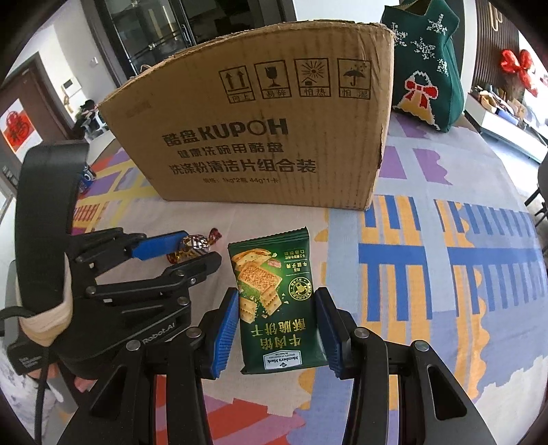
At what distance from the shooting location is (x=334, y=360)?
70mm

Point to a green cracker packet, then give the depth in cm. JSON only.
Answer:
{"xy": [274, 301], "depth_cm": 10.8}

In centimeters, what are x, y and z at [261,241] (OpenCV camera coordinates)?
(-0.9, 0.4, 12.4)

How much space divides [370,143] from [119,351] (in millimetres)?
166

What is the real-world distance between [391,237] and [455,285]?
0.074 metres

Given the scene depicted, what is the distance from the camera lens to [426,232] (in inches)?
6.11

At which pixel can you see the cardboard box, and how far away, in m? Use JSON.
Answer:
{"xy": [266, 137], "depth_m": 0.128}

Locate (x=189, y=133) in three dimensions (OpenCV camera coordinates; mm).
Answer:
(-65, -76, 134)

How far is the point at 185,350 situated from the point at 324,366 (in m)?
0.099

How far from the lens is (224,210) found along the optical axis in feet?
0.686

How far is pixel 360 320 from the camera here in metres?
0.133

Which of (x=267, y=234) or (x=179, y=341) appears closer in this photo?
(x=179, y=341)

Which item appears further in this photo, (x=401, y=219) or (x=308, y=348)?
(x=401, y=219)

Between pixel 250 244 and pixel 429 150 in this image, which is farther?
pixel 429 150

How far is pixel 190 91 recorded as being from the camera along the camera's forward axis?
101mm

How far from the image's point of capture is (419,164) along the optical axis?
19.7 cm

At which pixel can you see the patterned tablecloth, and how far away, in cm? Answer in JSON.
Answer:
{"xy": [445, 240], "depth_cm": 14.7}

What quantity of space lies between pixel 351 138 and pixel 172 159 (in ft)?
0.485

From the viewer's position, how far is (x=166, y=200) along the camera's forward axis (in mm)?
238

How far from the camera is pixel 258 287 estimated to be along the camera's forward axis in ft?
0.366

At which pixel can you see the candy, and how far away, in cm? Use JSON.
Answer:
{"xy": [195, 244], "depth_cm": 17.1}

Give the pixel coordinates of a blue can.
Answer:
[87, 176]
